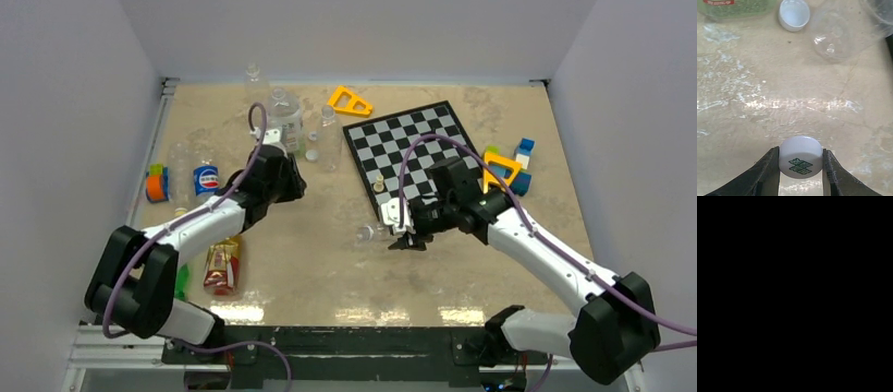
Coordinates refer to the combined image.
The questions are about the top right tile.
1. For alignment with the loose cap at [793, 13], is a rightward move of the end effector required?
No.
2. How much space is there between your fingertips and the white cap at [802, 160]? Reply in plain English.
About 0.6 inches from the white cap at [802, 160].
3. how much further forward from the fingertips to the loose cap at [793, 13]
Reply in plain English.
Roughly 5.8 inches.
